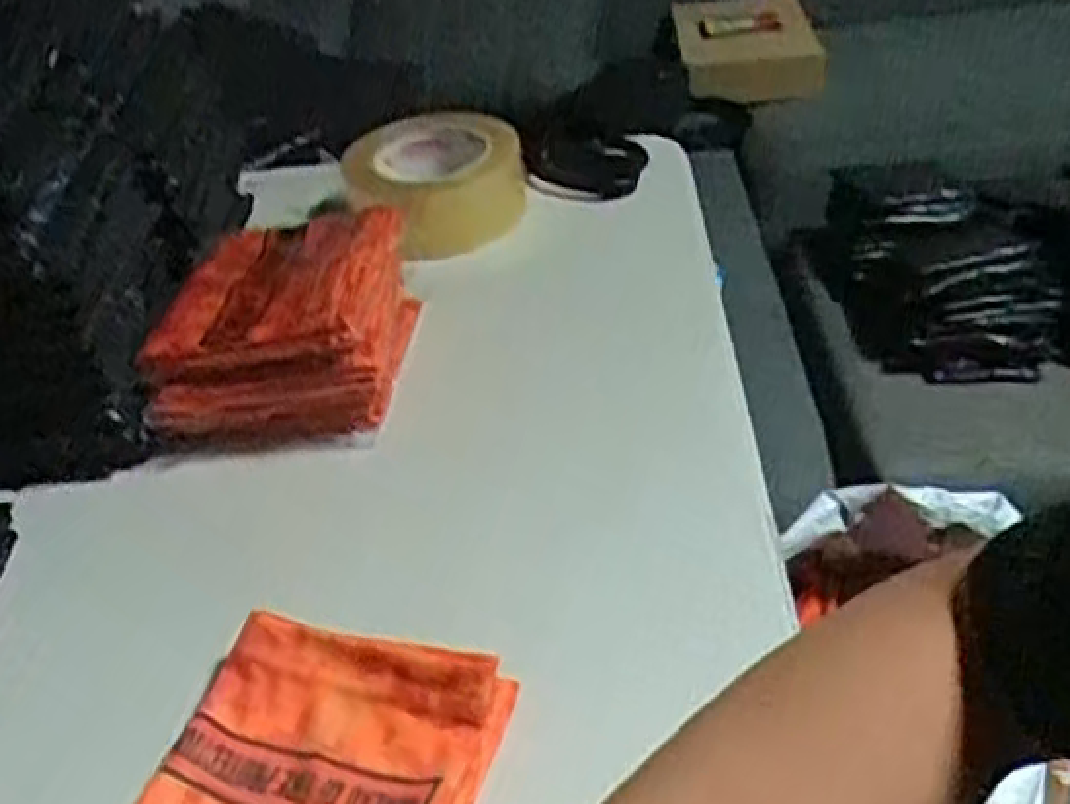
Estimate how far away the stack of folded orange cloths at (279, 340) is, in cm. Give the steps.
Edge pixels: (150, 333), (413, 333)
True size ≈ 14.7 cm
Size in the image = 413 − 150 = 263 px
Focal length ≈ 1130 px
Depth = focal length × true size / size in the image = 1130 × 14.7 / 263 = 63.2 cm
